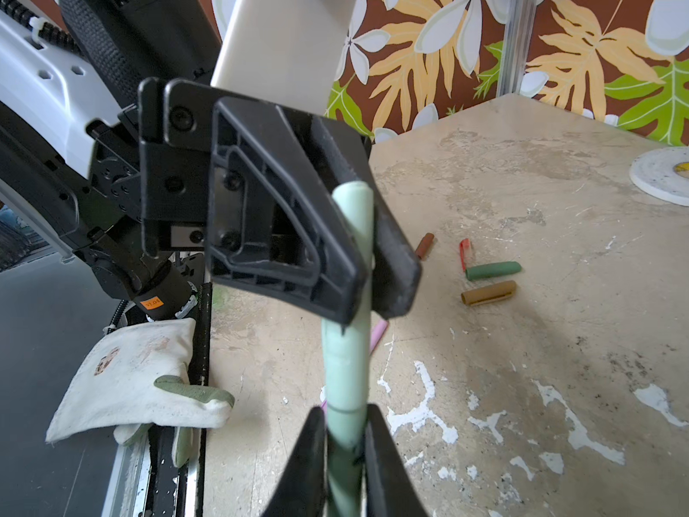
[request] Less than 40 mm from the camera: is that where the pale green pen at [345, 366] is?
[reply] no
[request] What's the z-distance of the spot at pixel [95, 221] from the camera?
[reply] about 284 mm
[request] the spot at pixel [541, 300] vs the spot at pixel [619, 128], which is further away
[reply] the spot at pixel [619, 128]
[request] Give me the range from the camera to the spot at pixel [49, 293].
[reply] about 507 mm
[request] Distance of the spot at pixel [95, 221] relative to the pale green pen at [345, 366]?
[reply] about 324 mm
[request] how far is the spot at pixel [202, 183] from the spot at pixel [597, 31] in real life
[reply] about 714 mm
